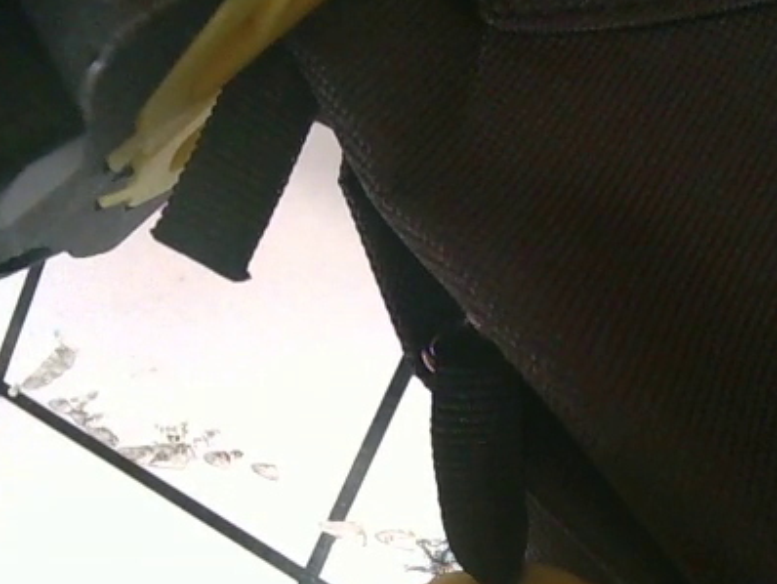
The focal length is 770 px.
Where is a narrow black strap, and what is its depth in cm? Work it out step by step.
Location: (237, 176)
Edges: (197, 261), (294, 63)
Span in pixels = sqrt((294 - 197)**2 + (261 - 63)**2) = 220 px
Real span ~ 2.4 cm
Distance = focal length * real span / span in pixels = 770 * 2.4 / 220 = 8.4 cm
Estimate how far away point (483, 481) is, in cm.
9.2
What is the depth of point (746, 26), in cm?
9.5
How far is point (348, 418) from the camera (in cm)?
17.7
